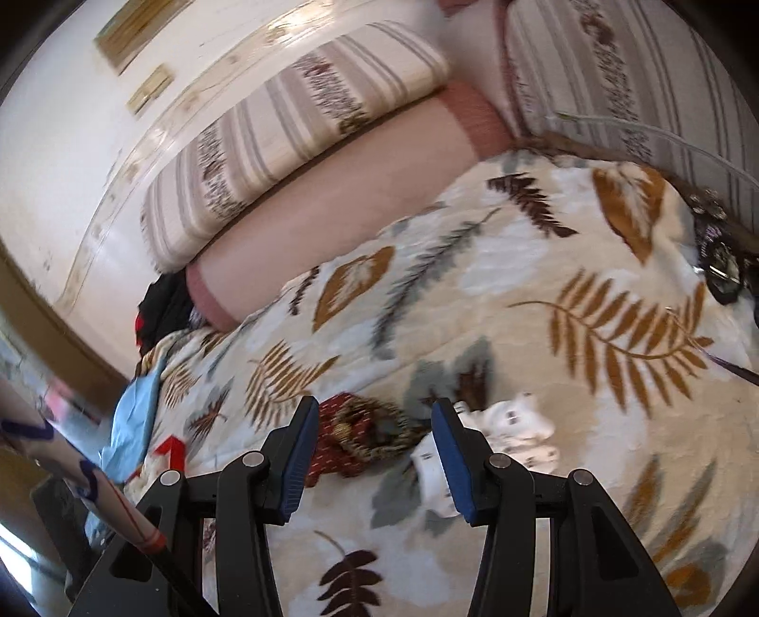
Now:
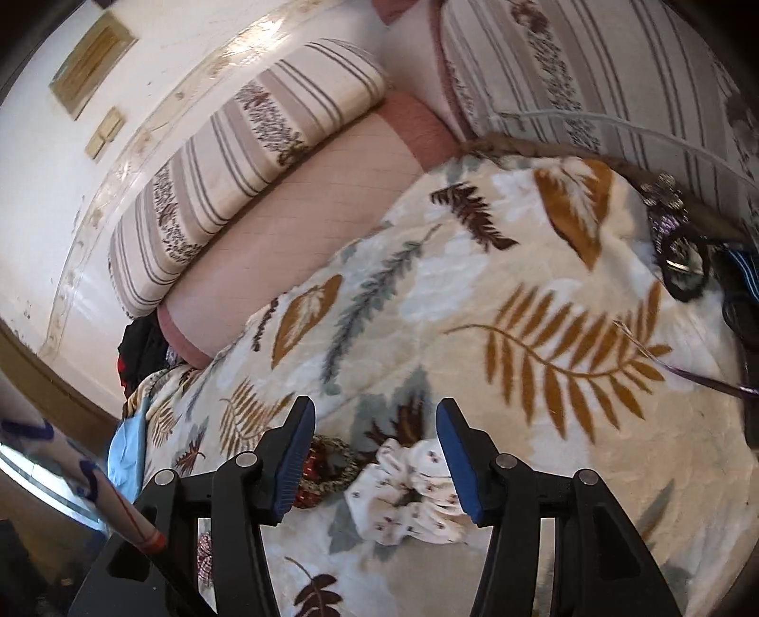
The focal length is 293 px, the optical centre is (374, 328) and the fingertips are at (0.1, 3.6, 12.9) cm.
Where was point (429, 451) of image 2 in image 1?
[507, 412]
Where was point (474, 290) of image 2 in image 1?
[536, 270]
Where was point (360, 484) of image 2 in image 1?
[426, 447]
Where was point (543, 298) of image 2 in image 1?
[602, 285]
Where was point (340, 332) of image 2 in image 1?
[393, 299]
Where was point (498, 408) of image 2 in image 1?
[563, 379]
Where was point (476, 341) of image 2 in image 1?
[540, 316]
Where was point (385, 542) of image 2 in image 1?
[447, 513]
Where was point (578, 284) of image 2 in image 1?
[633, 276]
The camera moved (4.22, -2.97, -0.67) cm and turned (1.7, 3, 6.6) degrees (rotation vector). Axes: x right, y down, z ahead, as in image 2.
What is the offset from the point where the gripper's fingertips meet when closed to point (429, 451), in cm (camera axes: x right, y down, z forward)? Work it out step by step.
In image 1: (507, 412)
Lens distortion: too large to triangulate
Depth by eye ~ 16.4 cm
Right of the camera ~ 3.3 cm
Down from the camera ~ 7.4 cm
Offset = (right, down, depth) - fingertips = (3.3, 7.4, 16.4) - (0.1, 3.6, 12.9) = (3.2, 3.8, 3.5) cm
Between the fingers? no
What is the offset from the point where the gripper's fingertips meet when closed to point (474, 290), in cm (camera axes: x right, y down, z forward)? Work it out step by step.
In image 1: (536, 270)
Lens distortion: too large to triangulate
Depth by eye ~ 26.4 cm
Right of the camera ~ 9.4 cm
Down from the camera ~ -3.6 cm
Offset = (right, down, depth) - fingertips = (9.4, -3.6, 26.4) - (0.1, 3.6, 12.9) = (9.3, -7.2, 13.5) cm
Between the fingers? no
